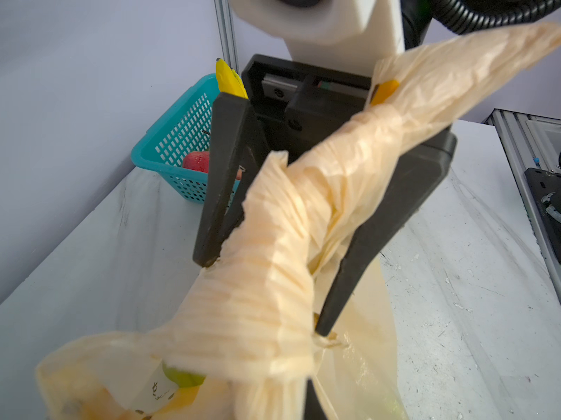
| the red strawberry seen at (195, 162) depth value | 35.3 centimetres. |
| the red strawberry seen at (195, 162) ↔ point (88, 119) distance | 20.0 centimetres. |
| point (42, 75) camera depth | 31.9 centimetres. |
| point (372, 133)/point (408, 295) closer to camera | Point (372, 133). |
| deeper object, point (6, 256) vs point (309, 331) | Point (6, 256). |
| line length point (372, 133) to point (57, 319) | 41.8 centimetres. |
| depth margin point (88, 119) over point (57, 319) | 8.0 centimetres. |
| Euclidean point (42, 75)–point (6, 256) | 23.5 centimetres. |
